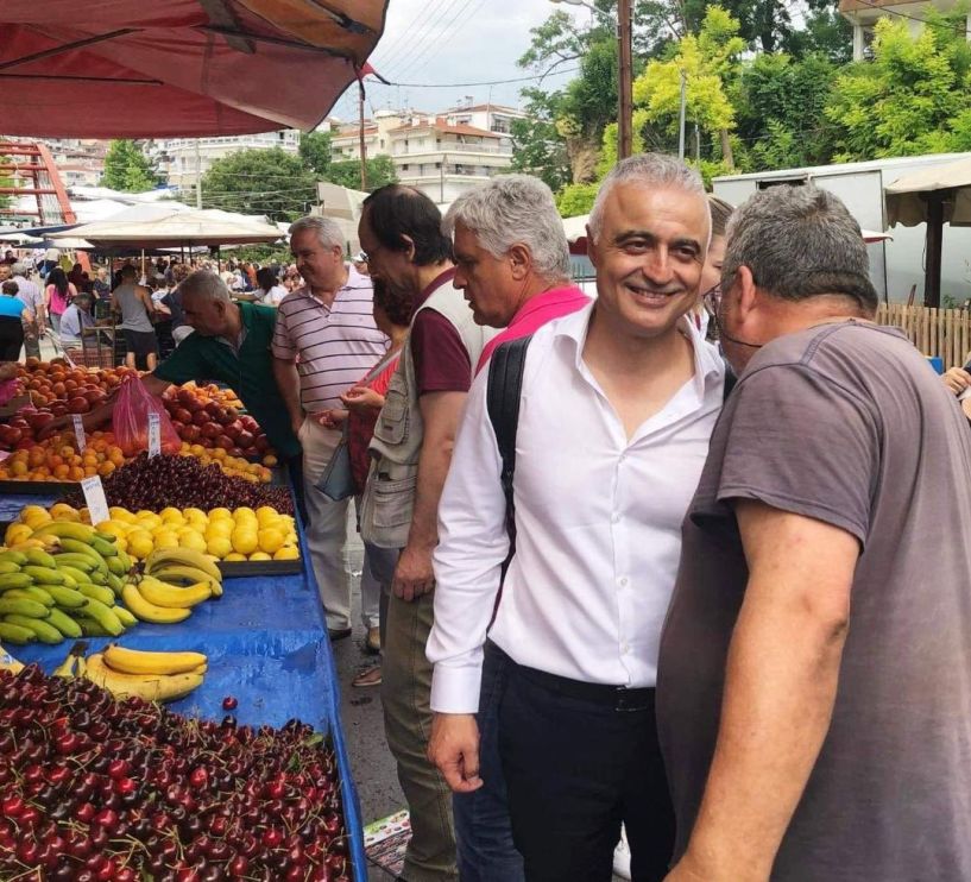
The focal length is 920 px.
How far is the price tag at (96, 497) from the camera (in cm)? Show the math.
Edge pixels: (89, 477), (102, 523)
True size ≈ 19.3 cm
Apparent size = sqrt((102 - 89)^2 + (523 - 477)^2) = 48 px
Distance = focal length * true size / apparent size = 920 * 19.3 / 48 = 369.9 cm
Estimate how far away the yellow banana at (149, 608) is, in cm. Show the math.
Edge pixels: (122, 590), (187, 618)
True size ≈ 23.7 cm
Apparent size = sqrt((187 - 122)^2 + (618 - 590)^2) = 71 px
Distance = focal length * true size / apparent size = 920 * 23.7 / 71 = 307.1 cm
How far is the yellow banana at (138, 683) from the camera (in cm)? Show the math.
Edge pixels: (83, 670), (201, 684)
True size ≈ 32.8 cm
Apparent size = sqrt((201 - 83)^2 + (684 - 670)^2) = 119 px
Distance = focal length * true size / apparent size = 920 * 32.8 / 119 = 253.6 cm
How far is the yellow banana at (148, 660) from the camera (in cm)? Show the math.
Edge pixels: (102, 658), (206, 665)
True size ≈ 30.0 cm
Apparent size = sqrt((206 - 102)^2 + (665 - 658)^2) = 104 px
Distance = focal length * true size / apparent size = 920 * 30.0 / 104 = 265.4 cm
